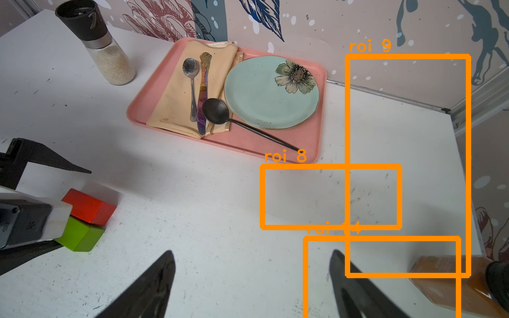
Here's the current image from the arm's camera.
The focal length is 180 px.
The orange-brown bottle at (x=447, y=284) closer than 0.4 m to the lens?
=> Yes
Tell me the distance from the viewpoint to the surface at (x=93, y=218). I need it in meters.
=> About 0.250 m
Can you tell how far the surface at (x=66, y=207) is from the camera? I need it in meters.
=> About 0.173 m
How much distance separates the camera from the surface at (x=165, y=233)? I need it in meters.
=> About 0.271 m
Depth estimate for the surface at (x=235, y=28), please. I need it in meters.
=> About 0.429 m
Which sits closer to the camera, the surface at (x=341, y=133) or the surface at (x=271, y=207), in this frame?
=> The surface at (x=271, y=207)
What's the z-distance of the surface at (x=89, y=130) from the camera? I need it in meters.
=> About 0.346 m
